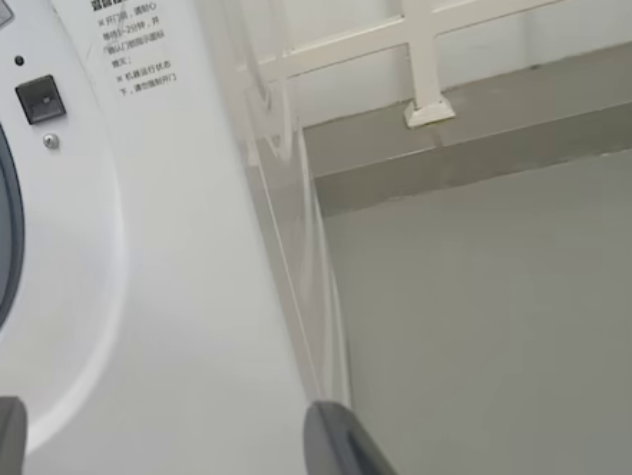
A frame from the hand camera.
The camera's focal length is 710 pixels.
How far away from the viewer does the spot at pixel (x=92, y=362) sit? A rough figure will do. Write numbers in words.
forty-two centimetres
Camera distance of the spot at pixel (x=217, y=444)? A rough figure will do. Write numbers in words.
forty-four centimetres
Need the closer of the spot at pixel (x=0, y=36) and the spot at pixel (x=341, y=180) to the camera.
the spot at pixel (x=0, y=36)
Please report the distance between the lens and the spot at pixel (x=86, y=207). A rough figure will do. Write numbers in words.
thirty-eight centimetres
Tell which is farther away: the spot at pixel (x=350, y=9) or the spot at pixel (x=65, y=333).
the spot at pixel (x=350, y=9)
